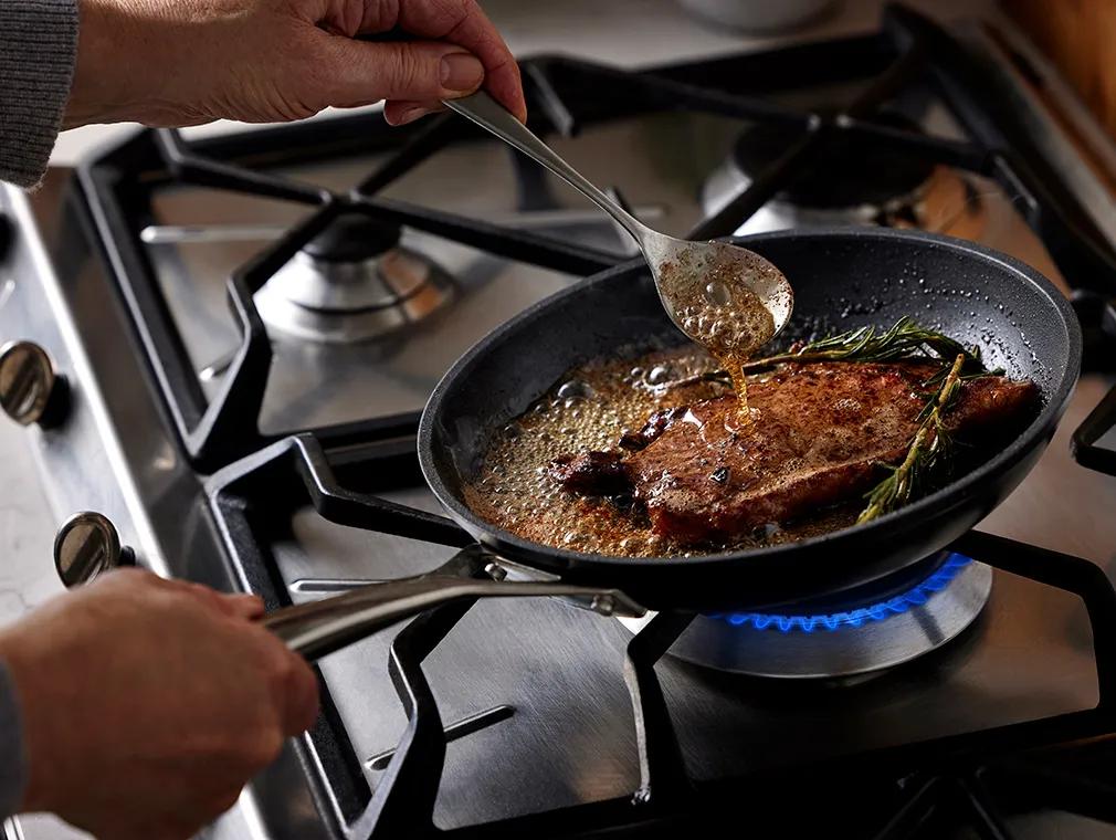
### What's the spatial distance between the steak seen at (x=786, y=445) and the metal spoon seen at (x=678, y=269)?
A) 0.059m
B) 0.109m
B

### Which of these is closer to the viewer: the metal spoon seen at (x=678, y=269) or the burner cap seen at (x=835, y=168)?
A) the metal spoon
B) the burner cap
A

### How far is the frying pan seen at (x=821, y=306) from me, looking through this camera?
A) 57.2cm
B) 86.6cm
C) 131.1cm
B

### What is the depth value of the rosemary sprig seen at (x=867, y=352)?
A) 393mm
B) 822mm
B

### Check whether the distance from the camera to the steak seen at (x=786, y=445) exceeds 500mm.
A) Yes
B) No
A

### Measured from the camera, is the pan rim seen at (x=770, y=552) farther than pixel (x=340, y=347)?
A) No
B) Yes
A

